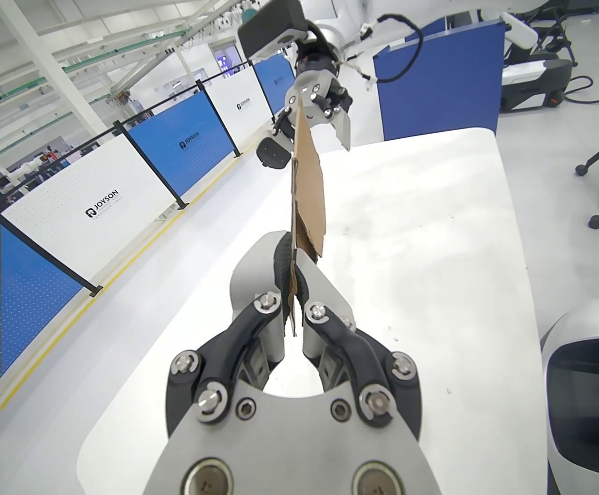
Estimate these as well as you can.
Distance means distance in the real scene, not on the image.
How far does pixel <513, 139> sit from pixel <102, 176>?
370.4 centimetres.
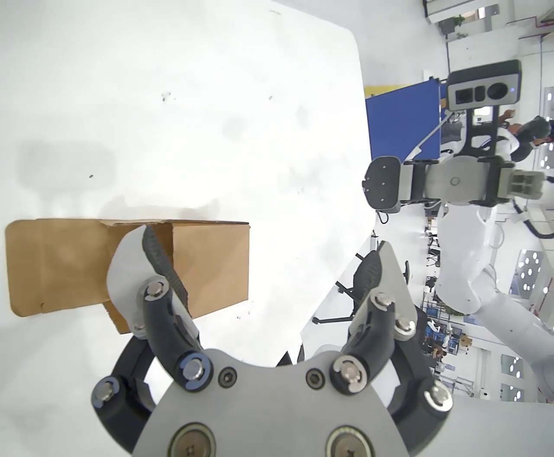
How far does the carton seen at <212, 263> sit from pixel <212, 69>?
24.6 centimetres.
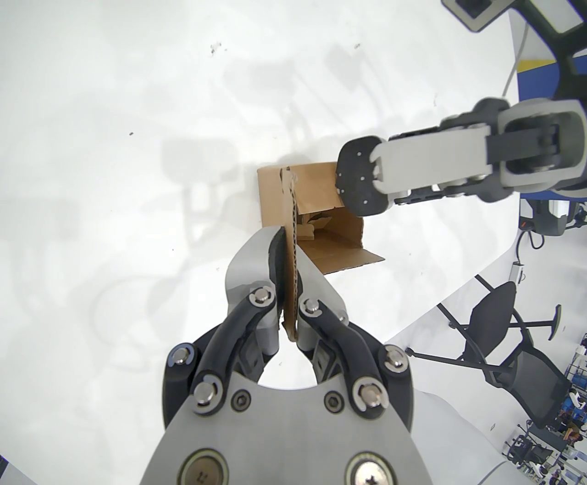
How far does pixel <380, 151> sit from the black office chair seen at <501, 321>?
175.1 centimetres.
